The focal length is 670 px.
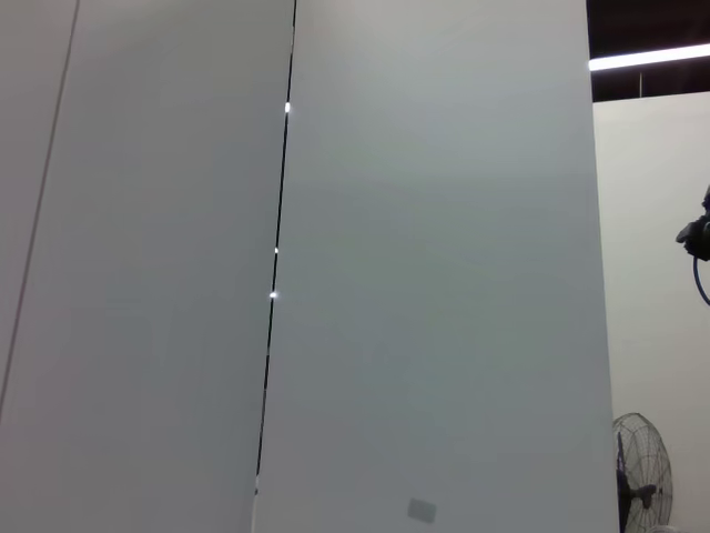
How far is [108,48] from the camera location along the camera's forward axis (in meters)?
0.607

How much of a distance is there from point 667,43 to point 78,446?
3673 mm

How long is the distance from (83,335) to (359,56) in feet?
1.987

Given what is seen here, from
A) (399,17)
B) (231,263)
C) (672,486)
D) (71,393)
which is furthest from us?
(672,486)

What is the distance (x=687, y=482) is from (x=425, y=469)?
1995 millimetres

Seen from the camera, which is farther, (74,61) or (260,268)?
(260,268)

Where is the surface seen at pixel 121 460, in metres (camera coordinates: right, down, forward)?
(-0.198, 0.167, 0.597)

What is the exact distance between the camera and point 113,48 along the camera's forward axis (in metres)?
0.615

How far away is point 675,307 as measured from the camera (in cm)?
249.8

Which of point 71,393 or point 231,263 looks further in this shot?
point 231,263

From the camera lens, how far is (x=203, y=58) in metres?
0.773

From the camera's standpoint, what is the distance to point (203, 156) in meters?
0.760

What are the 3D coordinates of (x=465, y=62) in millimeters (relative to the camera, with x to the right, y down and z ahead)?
(160, -281, 922)

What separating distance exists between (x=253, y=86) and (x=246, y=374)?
0.377m

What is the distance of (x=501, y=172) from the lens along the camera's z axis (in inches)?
33.80

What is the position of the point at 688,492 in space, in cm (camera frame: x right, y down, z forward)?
(117.9, 77.3, 236.1)

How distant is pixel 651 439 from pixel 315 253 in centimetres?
203.1

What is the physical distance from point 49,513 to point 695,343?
2447 millimetres

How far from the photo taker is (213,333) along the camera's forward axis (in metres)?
0.760

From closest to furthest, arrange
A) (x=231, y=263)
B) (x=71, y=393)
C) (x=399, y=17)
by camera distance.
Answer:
(x=71, y=393) → (x=231, y=263) → (x=399, y=17)

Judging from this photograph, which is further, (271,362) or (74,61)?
(271,362)

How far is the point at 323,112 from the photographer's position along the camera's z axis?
97.3 cm

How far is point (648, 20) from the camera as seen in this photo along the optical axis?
337.8cm
